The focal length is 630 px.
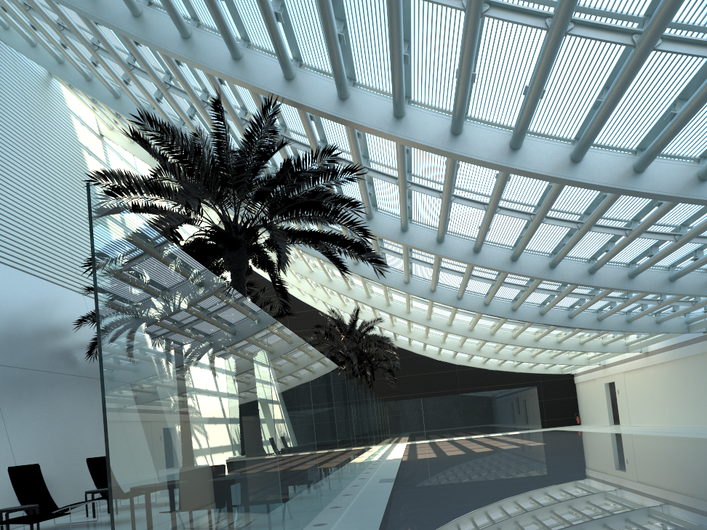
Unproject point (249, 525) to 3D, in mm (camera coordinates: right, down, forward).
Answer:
(-932, 2306, 5366)

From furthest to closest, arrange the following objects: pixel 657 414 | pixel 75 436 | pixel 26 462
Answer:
1. pixel 657 414
2. pixel 75 436
3. pixel 26 462

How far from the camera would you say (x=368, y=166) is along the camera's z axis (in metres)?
13.9

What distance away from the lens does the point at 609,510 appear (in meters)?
7.06

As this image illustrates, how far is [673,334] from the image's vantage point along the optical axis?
22.4 meters

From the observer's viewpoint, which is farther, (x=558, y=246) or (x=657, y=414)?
(x=657, y=414)

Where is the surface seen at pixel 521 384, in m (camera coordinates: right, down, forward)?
(10.64, 7.50, 39.34)

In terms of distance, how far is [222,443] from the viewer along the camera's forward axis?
16.3ft

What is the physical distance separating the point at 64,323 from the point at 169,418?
13639 mm

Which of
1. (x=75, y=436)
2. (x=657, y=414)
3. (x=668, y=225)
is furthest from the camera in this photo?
(x=657, y=414)

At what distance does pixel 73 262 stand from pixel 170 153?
9.02 m

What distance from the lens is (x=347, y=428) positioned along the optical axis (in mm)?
14386

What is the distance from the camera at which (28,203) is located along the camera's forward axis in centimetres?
1695

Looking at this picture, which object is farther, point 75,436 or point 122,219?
point 75,436

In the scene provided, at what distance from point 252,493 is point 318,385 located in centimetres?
517

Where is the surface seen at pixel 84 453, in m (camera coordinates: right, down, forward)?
(-6.37, 4.39, 14.43)

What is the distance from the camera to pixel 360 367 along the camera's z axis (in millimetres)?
37292

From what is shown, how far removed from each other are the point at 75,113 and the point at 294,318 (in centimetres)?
2131

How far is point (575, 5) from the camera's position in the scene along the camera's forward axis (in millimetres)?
7137

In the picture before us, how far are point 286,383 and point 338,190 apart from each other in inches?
379

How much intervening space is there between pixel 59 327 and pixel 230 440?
12343 mm

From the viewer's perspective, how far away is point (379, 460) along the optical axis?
21386mm

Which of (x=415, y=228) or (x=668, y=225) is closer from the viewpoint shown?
(x=668, y=225)
